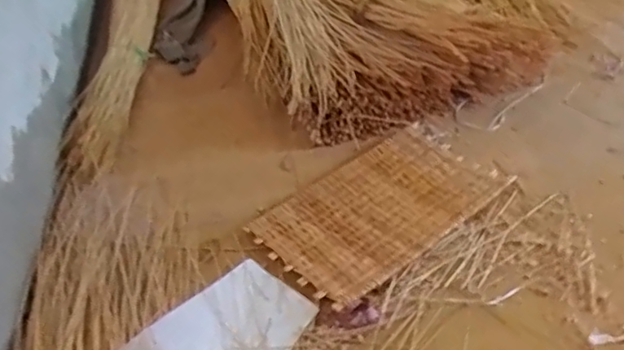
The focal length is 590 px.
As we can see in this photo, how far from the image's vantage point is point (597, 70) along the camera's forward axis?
167.6 cm

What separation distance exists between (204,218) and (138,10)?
0.952 metres

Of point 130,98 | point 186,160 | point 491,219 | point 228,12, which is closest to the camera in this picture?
point 491,219

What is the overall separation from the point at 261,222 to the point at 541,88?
0.888 meters

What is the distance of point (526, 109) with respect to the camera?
5.225ft

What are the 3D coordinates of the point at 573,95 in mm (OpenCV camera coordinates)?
(712, -216, 1605)

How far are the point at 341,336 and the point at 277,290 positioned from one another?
17.4cm

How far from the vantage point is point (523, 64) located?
5.171 feet

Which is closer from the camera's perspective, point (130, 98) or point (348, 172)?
point (348, 172)

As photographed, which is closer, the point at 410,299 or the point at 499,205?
the point at 410,299

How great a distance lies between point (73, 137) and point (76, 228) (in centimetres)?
25.3

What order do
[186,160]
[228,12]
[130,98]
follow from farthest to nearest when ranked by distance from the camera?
1. [228,12]
2. [130,98]
3. [186,160]

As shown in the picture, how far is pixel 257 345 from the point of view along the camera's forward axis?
3.612 feet

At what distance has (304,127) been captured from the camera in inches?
58.80

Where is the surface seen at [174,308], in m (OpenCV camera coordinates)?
(-0.265, 0.257, 1.141)

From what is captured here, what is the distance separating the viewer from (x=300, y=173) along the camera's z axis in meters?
1.503

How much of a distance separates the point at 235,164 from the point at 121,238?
0.340 meters

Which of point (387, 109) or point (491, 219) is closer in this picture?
point (491, 219)

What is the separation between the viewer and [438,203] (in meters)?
1.335

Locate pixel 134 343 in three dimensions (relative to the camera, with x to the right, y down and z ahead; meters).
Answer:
(-0.321, 0.306, 1.070)

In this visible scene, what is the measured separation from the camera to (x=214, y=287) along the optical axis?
46.94 inches

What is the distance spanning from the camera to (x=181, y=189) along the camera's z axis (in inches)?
55.24

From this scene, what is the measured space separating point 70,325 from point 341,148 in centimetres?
76.1
